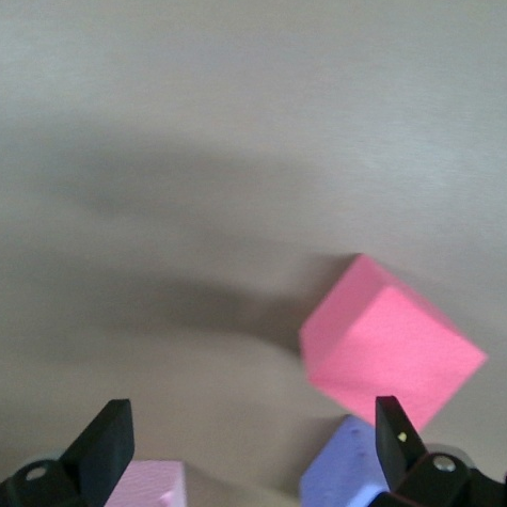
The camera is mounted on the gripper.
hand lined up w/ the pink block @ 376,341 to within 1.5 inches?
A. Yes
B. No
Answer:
B. No
